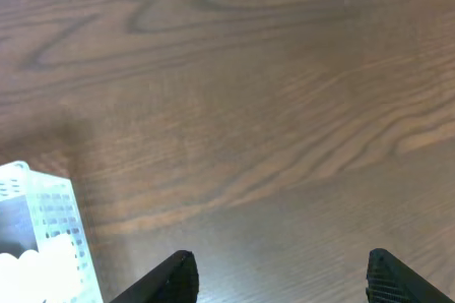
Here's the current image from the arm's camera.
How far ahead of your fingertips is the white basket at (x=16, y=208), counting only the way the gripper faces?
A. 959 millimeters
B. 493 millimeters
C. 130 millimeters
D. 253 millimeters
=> D. 253 millimeters
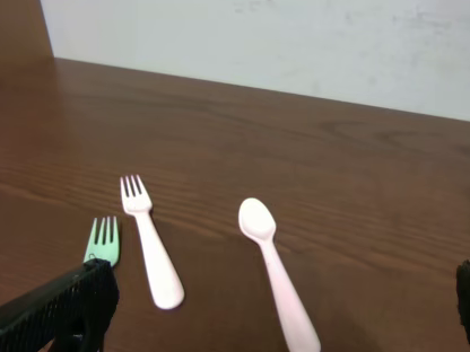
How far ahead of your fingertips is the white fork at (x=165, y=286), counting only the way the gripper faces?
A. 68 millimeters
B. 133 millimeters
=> B. 133 millimeters
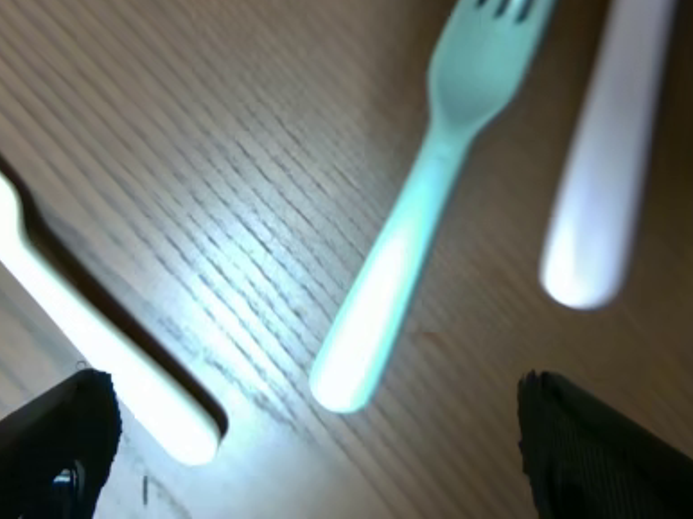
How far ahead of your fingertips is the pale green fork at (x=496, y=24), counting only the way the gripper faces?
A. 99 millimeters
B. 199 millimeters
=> A. 99 millimeters
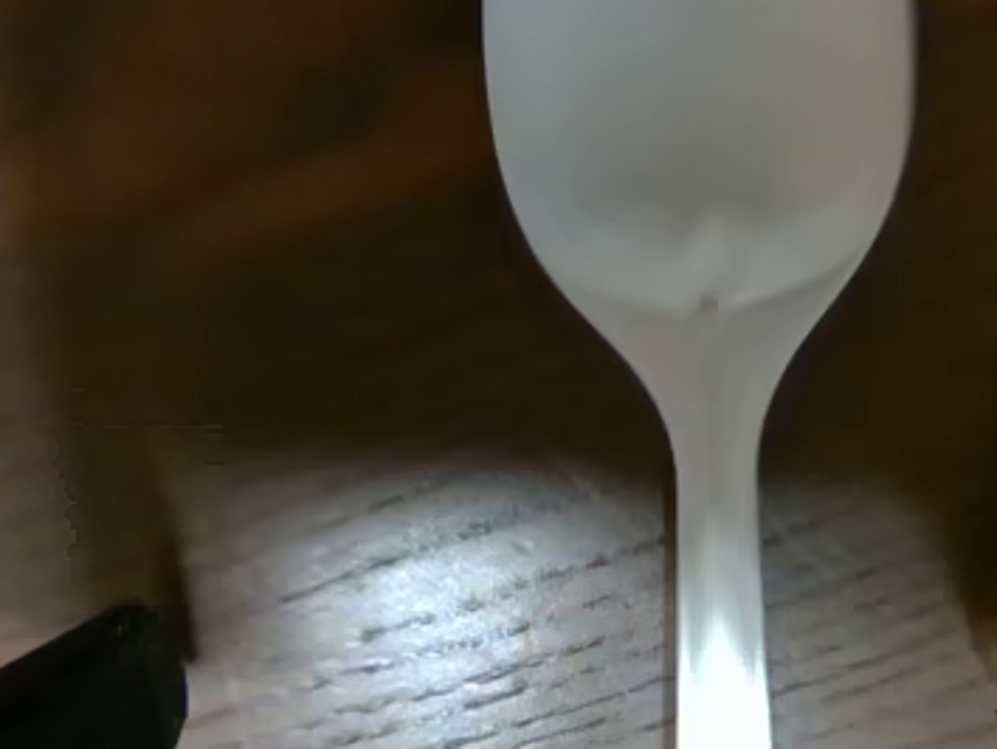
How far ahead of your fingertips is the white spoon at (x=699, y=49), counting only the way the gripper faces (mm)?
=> 15 millimeters.
